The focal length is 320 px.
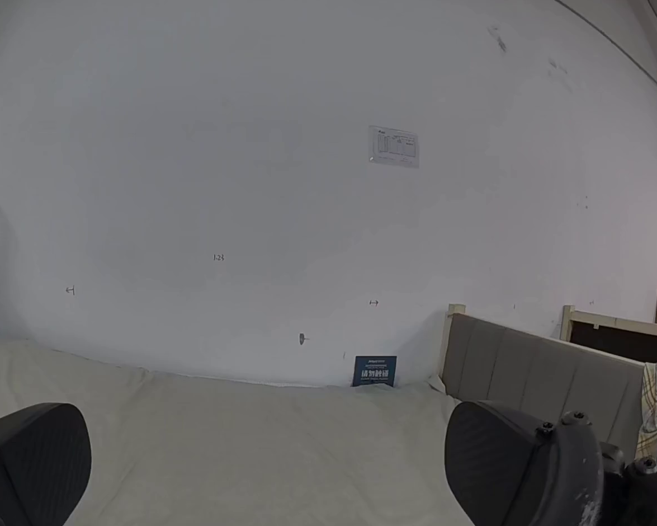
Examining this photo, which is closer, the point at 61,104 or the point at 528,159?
the point at 61,104

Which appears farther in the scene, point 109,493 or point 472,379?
point 472,379

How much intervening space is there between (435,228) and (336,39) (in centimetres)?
93.9

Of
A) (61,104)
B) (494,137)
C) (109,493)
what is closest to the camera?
(109,493)

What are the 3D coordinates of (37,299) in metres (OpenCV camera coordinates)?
(-1.239, 0.175, 0.963)

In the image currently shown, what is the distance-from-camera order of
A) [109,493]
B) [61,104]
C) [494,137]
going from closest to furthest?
[109,493] < [61,104] < [494,137]

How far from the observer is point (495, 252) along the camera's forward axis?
4.455 ft

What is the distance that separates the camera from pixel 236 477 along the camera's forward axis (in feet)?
1.783

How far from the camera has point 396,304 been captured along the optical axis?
1.259 meters

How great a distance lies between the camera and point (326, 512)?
477 mm

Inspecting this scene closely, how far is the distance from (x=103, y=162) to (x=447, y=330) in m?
1.563

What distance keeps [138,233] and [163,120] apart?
47.5 centimetres

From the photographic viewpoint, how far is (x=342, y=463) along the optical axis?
64.5 centimetres

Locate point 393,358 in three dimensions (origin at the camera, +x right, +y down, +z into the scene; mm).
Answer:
(275, 389, 1259)

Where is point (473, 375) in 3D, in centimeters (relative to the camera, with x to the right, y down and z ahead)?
(50.3, 37.5, 97.9)

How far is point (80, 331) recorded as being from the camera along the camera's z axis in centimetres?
100.6

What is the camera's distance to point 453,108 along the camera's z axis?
4.328 feet

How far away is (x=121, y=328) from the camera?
1044mm

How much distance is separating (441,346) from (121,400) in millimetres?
1165

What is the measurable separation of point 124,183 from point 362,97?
104.8 centimetres

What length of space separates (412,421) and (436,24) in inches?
70.21

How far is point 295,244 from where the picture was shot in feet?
3.873
